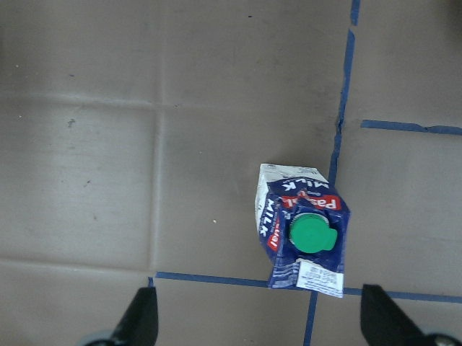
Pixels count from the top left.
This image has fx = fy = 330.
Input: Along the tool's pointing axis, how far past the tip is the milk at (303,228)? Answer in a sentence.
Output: For the fingertips to be even with the milk at (303,228), the arm must advance 112 mm.
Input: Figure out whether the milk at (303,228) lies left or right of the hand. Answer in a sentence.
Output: To grasp the milk at (303,228), the jaws have to slide right.
